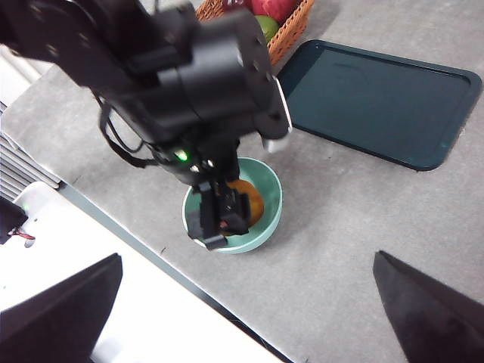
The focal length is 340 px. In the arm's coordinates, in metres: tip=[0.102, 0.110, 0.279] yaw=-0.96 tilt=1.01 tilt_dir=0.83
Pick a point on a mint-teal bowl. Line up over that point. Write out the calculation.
Mint-teal bowl: pixel (255, 172)
Where the gripper would land: (333, 358)
Error right in the picture ≈ -0.059 m
Error up in the picture ≈ 0.195 m
Picture right, in the arm's axes = (cos(yaw), sin(yaw)) = (cos(-0.96), sin(-0.96)) = (0.574, -0.819)
Picture up, in the arm's axes = (-sin(yaw), cos(yaw)) = (0.819, 0.574)
Move = error right × picture right + error up × picture up = -0.059 × (0.574, -0.819) + 0.195 × (0.819, 0.574) = (0.126, 0.160) m
New position = tip + move = (0.102, 0.110) + (0.126, 0.160) = (0.228, 0.270) m
Length of the move = √(0.126² + 0.160²) = 0.204 m
Lined up already (within 0.02 m)? 0.204 ≥ 0.02, so no
